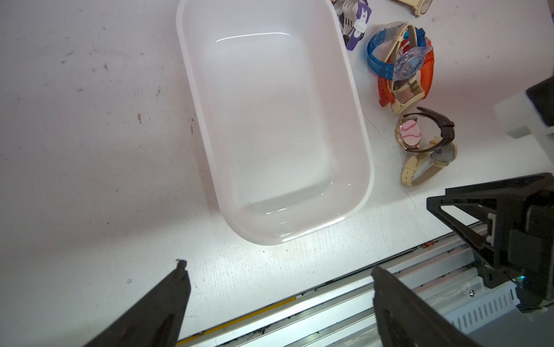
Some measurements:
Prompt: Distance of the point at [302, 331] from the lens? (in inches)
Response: 9.6 in.

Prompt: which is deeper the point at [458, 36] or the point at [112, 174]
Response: The point at [458, 36], I'd say.

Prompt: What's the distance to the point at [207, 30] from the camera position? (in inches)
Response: Looks like 8.7 in.

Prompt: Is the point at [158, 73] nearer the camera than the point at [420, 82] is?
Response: Yes

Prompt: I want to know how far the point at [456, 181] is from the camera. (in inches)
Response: The depth is 12.3 in.

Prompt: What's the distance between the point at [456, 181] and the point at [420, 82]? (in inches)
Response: Around 6.4 in.

